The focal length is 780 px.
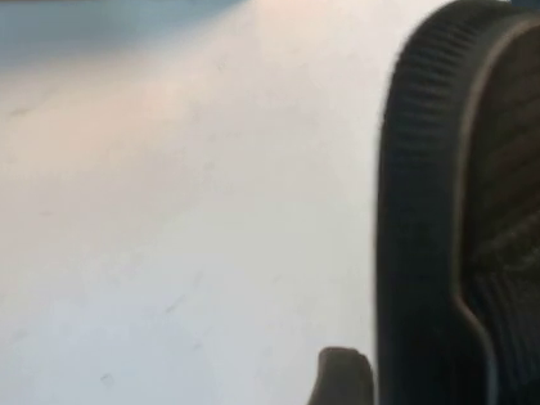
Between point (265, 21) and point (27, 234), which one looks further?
point (265, 21)

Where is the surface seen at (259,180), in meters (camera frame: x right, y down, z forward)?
(-0.006, -0.012, 0.413)

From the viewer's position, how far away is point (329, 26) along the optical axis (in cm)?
49.2

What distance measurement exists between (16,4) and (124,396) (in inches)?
6.39

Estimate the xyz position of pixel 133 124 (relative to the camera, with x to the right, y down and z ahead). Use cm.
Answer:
(-6.1, -3.5, 35.1)

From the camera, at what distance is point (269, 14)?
0.444 m

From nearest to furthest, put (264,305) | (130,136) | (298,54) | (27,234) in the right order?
(27,234)
(130,136)
(264,305)
(298,54)

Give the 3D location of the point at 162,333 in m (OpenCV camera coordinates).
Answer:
(-0.047, 0.058, 0.342)

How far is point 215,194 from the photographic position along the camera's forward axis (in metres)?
0.384

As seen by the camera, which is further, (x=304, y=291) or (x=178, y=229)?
(x=304, y=291)

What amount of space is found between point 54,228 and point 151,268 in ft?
0.168

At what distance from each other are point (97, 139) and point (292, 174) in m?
0.135

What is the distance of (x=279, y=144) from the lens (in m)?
0.432

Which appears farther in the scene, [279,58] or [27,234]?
[279,58]

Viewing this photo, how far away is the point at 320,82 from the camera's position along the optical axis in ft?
1.556

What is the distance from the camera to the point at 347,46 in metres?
0.506

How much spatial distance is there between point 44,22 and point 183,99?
0.078m

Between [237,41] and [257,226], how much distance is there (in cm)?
9.9

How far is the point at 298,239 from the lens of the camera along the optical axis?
0.432 meters

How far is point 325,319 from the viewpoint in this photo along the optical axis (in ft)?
1.442

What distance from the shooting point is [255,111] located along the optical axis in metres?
0.421

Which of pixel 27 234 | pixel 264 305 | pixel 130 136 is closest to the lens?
pixel 27 234

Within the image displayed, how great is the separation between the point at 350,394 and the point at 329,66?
0.408 meters
